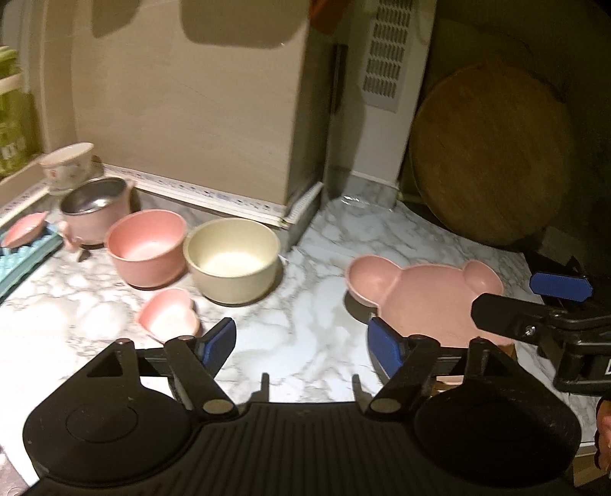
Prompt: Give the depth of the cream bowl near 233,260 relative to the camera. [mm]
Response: It's 391 mm away.

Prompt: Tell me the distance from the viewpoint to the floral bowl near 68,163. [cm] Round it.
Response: That's 34 cm.

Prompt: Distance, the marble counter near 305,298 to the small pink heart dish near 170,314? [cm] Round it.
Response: 17 cm or so.

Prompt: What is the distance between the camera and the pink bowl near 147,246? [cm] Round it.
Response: About 38 cm from the camera.

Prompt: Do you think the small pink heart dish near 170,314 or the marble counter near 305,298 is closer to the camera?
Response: The small pink heart dish is closer.

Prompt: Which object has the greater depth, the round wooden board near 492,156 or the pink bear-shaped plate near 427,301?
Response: The round wooden board, by depth.

